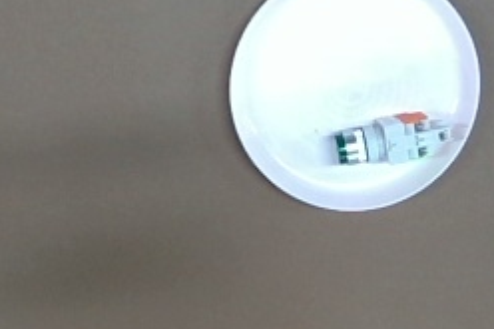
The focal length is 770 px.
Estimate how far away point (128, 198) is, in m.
0.609
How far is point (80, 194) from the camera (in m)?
0.610
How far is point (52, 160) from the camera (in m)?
0.606
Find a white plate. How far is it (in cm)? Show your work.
Position in the image: (351, 44)
Edge pixels: (230, 86), (479, 86)
Apparent size = 479 − 230 = 249 px
True size ≈ 18.6 cm
Depth = focal length × true size / apparent size = 770 × 18.6 / 249 = 57.5 cm
